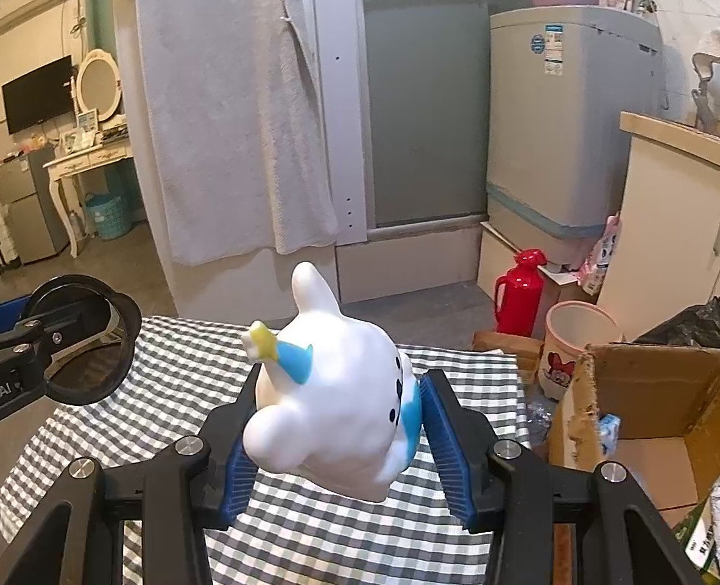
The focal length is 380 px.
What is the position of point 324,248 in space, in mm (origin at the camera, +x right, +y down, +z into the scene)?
(-122, -154, 1305)

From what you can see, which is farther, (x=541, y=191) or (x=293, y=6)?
(x=541, y=191)

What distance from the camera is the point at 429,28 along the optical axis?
1014 mm

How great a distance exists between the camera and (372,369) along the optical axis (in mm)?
88

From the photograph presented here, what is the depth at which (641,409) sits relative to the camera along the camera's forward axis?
0.327 meters

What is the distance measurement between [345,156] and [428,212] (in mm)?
393

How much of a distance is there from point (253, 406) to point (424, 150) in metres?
1.294

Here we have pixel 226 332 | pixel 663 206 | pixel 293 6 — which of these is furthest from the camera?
pixel 293 6

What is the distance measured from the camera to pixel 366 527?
0.925 feet

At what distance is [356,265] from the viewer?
4.606 feet

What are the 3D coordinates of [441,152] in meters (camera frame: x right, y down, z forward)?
(0.295, -0.498, 1.259)

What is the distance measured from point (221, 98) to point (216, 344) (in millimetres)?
784

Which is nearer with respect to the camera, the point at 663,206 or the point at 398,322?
the point at 663,206

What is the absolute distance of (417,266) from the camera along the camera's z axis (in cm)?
146.7

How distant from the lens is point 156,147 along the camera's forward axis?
915 millimetres

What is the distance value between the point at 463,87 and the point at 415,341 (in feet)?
2.970

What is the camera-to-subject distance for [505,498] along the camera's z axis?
6.4 cm
